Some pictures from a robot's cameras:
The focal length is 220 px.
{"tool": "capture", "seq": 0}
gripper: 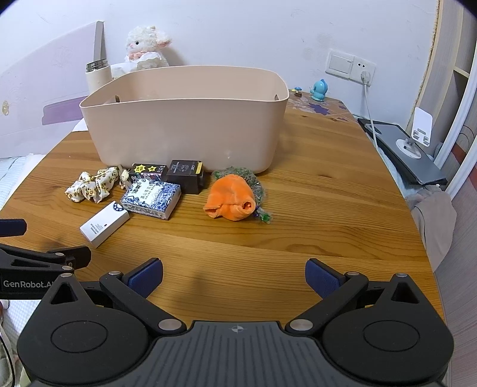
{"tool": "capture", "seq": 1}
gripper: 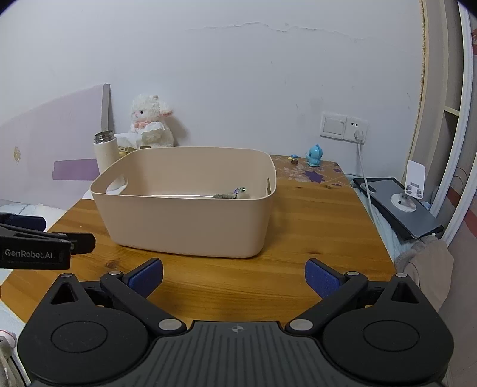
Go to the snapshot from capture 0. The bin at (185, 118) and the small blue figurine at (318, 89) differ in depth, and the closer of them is the bin.
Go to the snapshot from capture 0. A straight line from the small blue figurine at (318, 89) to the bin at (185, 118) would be 528mm long.
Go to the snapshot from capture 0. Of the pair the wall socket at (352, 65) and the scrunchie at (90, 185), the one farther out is the wall socket.
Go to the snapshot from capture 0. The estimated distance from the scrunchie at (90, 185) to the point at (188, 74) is 277mm.
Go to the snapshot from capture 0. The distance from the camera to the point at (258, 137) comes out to 263mm.
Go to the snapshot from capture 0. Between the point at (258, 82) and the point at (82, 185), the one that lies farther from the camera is the point at (258, 82).
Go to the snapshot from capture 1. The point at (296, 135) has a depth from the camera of 721mm.
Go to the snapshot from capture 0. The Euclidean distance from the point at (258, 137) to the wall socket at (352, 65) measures 601mm.
